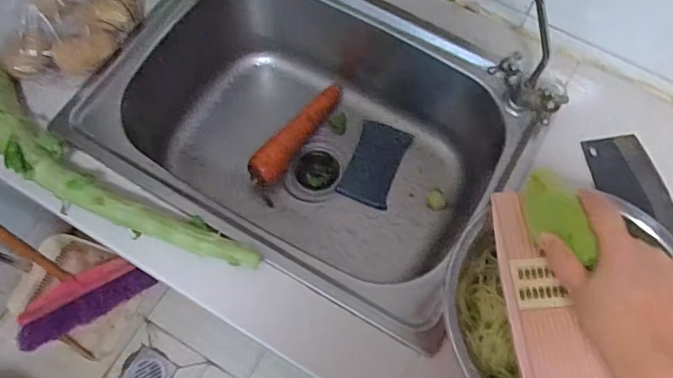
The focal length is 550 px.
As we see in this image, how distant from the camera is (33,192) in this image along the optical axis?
0.664 metres

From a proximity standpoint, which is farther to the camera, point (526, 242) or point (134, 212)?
point (134, 212)

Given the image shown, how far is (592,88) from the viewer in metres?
0.766

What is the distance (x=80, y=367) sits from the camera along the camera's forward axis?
1.344m

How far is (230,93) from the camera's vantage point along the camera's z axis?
987 mm

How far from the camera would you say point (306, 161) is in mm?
938

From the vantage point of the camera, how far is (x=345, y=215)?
870 millimetres

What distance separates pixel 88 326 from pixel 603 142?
1.237 meters

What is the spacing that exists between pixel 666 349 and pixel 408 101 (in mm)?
608

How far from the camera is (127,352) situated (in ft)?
4.594

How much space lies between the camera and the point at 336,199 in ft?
2.884

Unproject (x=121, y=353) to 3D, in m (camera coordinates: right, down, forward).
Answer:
(-0.551, 0.420, 1.397)

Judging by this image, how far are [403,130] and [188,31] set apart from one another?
400 mm

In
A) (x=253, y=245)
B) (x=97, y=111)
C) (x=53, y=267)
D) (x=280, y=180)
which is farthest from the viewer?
(x=53, y=267)

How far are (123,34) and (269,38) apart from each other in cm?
24.2

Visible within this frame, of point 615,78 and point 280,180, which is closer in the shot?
point 615,78

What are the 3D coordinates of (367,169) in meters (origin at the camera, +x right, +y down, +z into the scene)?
(0.052, -0.033, 0.905)

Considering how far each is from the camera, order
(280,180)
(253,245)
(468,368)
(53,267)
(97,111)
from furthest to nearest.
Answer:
(53,267) > (280,180) > (97,111) > (253,245) > (468,368)

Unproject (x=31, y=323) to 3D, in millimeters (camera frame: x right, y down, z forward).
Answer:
(-714, 314, 1277)

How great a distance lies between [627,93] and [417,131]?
31.3cm

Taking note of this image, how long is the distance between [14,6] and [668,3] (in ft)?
2.706

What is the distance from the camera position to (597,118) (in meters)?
0.776

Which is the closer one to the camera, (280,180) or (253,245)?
(253,245)
